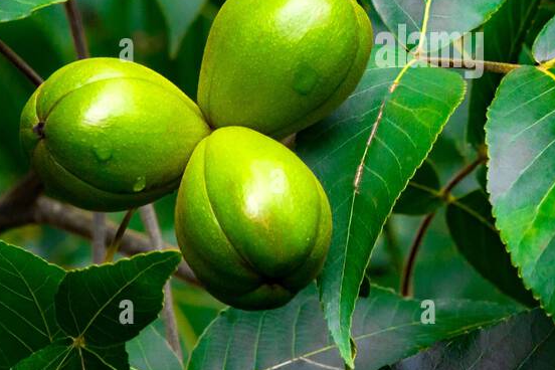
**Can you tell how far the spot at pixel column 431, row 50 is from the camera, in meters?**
I'd say 0.376m.

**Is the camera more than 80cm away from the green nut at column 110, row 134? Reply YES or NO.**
NO

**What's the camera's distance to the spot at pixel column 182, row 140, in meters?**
It's 0.351m away.

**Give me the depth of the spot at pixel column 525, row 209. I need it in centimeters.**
Around 33.8cm.

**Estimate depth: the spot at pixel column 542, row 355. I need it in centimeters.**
About 37.2cm.

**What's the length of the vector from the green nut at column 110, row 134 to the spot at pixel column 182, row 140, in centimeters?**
Somewhere around 1.6cm.

